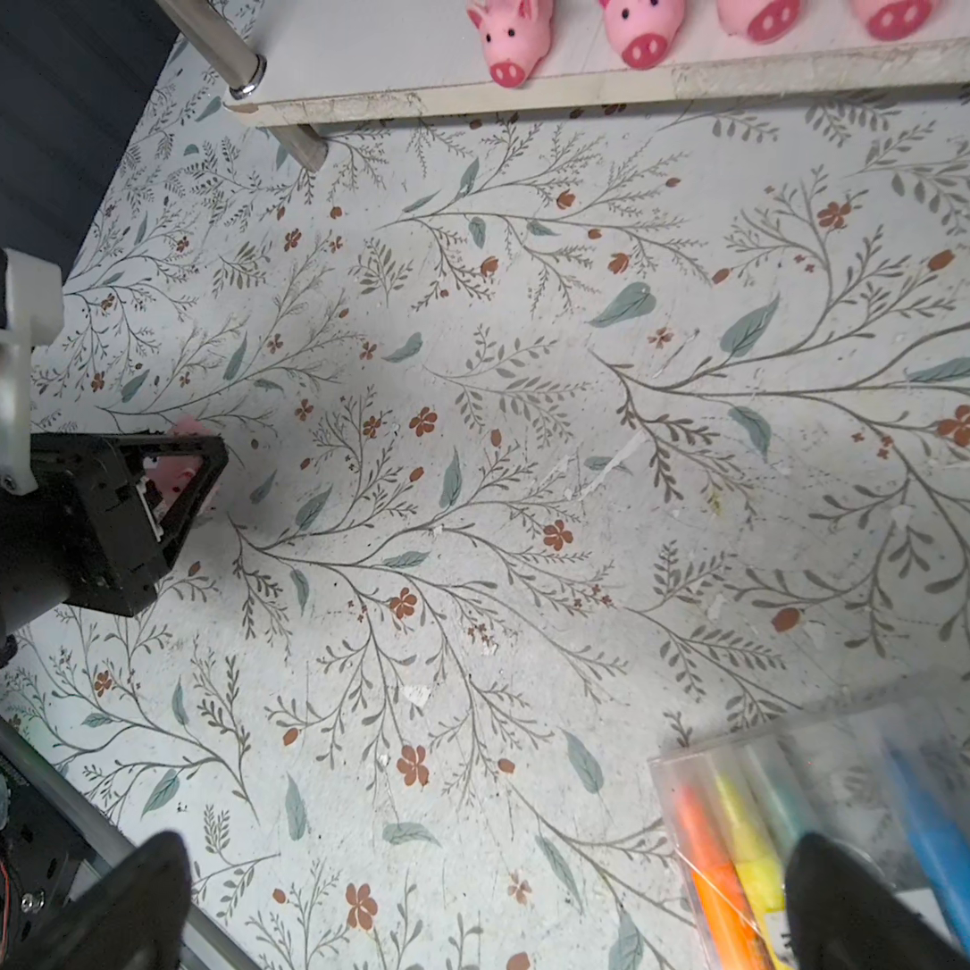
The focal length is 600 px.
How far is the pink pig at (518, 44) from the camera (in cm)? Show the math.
Actual size: about 3.0 cm
Edges: (483, 44), (551, 44)
Apparent size = 551 - 483 = 68 px
Distance from the camera = focal length * actual size / apparent size = 600 * 3.0 / 68 = 26.5 cm
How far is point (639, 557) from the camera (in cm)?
26.6
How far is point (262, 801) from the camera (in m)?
0.32
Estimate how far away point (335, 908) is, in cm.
28.4
